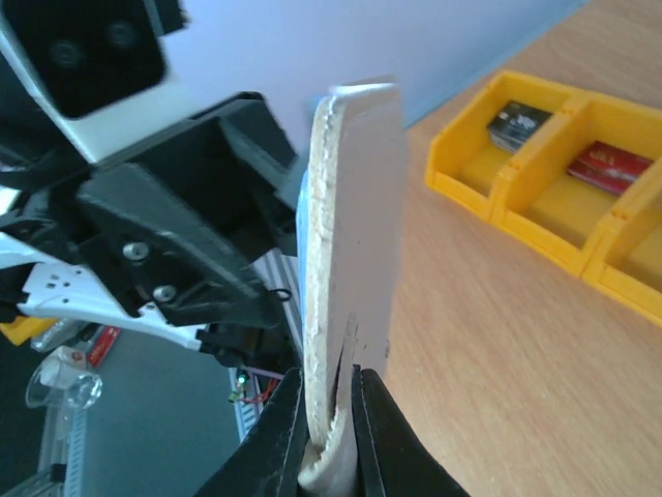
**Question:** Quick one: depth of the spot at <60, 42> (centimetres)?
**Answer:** 12.1

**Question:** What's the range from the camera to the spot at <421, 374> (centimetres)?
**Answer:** 48.5

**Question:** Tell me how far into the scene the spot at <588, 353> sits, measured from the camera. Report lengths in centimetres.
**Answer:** 40.9

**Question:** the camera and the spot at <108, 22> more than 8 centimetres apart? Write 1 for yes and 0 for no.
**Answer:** 1

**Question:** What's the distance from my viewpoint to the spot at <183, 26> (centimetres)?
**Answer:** 14.9

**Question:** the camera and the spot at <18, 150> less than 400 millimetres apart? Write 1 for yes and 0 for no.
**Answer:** 1

